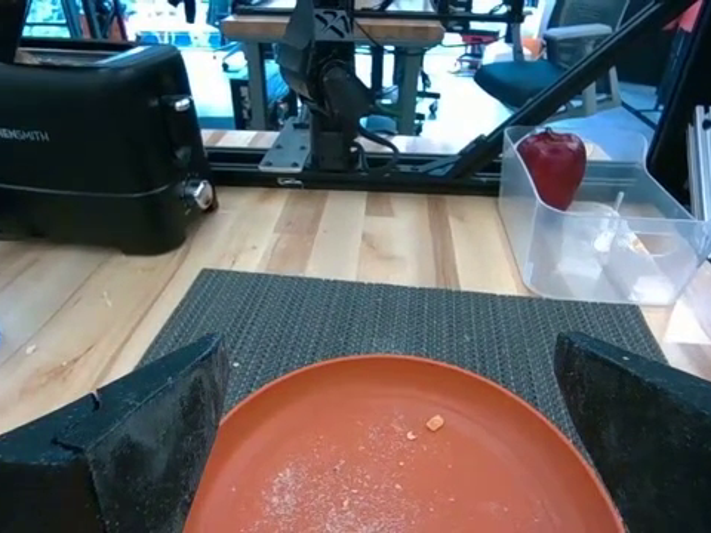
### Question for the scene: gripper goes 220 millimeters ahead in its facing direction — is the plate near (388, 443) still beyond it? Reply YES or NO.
NO

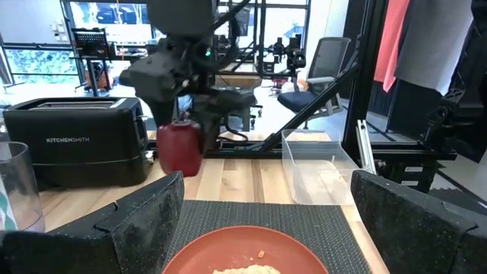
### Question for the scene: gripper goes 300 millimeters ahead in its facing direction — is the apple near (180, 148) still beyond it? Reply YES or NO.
NO

